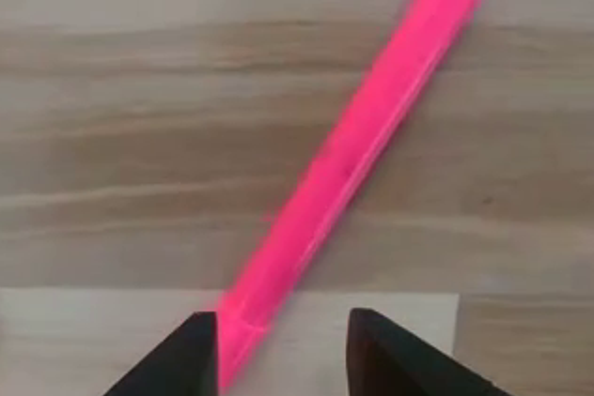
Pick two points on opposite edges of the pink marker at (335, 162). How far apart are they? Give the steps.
True size ≈ 1.0 cm
Edges: (318, 152), (364, 181)
Size in the image = √((364 - 318)² + (181 - 152)²) = 54 px
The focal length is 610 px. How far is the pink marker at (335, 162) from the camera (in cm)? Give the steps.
Depth = focal length · true size / size in the image = 610 · 1.0 / 54 = 11.3 cm
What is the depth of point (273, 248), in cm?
12.0
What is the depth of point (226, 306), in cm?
12.7
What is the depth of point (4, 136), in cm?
12.3
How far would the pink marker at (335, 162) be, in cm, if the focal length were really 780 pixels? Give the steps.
Depth = focal length · true size / size in the image = 780 · 1.0 / 54 = 14.4 cm
